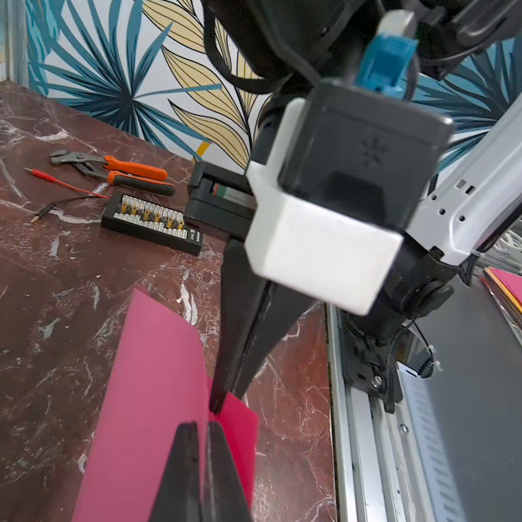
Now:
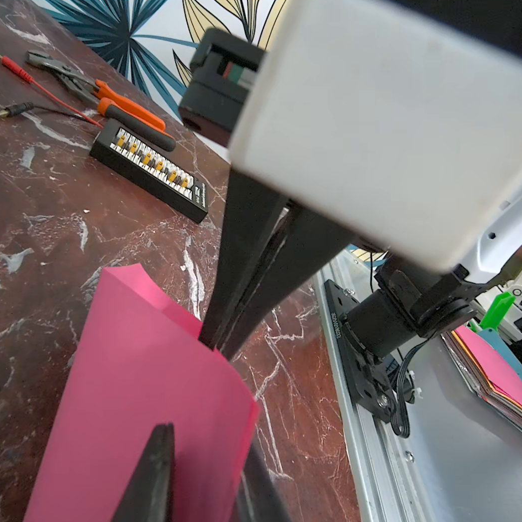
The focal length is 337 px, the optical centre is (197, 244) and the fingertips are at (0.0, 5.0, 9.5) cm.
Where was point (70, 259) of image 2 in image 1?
[86, 318]
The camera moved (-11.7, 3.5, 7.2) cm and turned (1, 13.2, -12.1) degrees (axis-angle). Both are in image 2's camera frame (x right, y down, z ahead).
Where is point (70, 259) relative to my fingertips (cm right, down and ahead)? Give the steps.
Match in image 1: (86, 318)
Lens distortion: small
With the camera's turn undone = (86, 318) rotated by (-1, -13.2, 12.1) degrees = (-25, 296)
Shift in x = -25 - 70 = -95 px
Pixels from centre = -25 - 197 = -222 px
Depth = (focal length * move right - pixels from centre * move ahead) / shift = (337 * (-11.7) - (-222) * 7.2) / (-95) = (-3942.9 - (-1598.4)) / (-95) = -2344.5 / (-95) = 24.7 cm
Right of the camera = (x - centre x) * depth / focal length = (70 - 197) * 24.7 / 337 = -9.3 cm
Down from the camera = (y - centre y) * depth / focal length = (259 - 244) * 24.7 / 337 = 1.1 cm
Offset = (right, down, depth) - fingertips = (-9.3, 1.1, 24.7) - (0.0, 5.0, 9.5) = (-9.3, -3.9, 15.2) cm
Would the fingertips close on that exact spot? no
